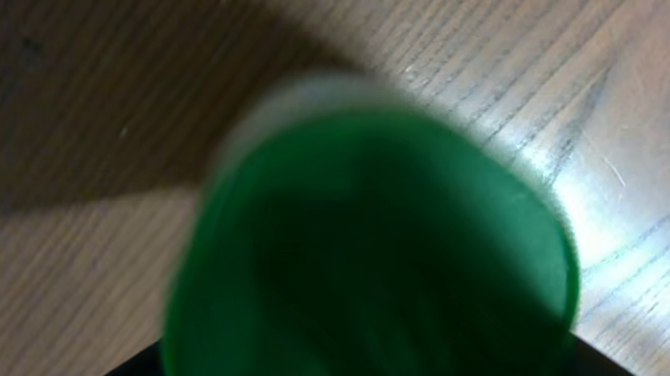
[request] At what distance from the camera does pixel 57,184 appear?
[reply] It's about 0.135 m away.
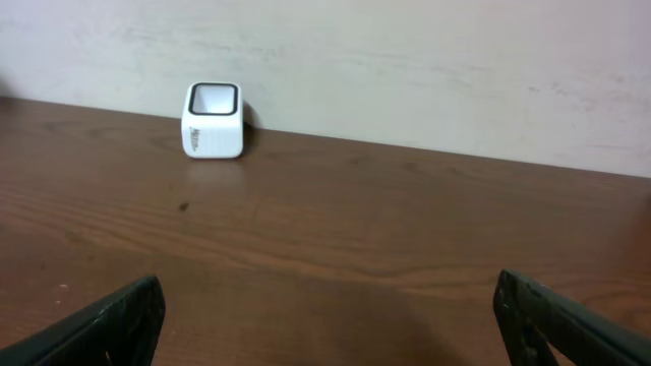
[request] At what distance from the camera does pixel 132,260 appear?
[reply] It's about 0.318 m away.
